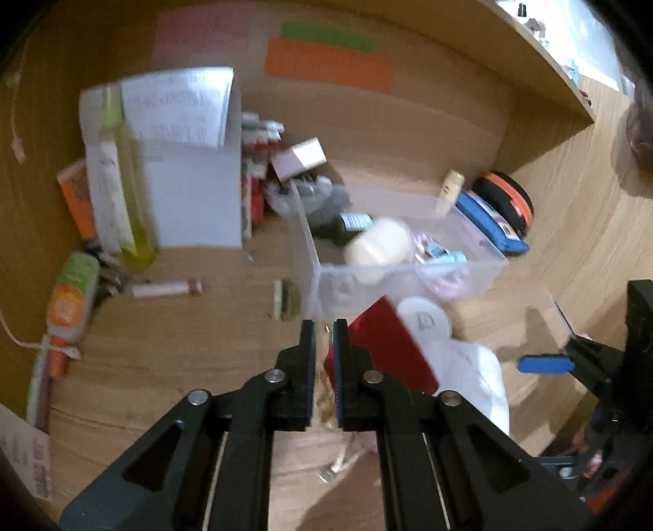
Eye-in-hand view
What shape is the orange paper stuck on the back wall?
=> Rectangular
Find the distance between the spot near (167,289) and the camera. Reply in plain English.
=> It's 22.2 cm away.
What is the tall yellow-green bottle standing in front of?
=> White sheets of paper
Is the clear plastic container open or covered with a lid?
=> Open, without a lid
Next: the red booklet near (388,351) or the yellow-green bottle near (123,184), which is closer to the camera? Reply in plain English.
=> That would be the red booklet.
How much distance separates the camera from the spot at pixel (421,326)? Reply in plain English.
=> Approximately 22.3 cm.
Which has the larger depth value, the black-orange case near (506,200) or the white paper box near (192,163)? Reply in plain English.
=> The black-orange case is the farther one.
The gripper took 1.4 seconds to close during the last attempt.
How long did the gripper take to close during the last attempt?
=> It took 1.4 seconds to close.
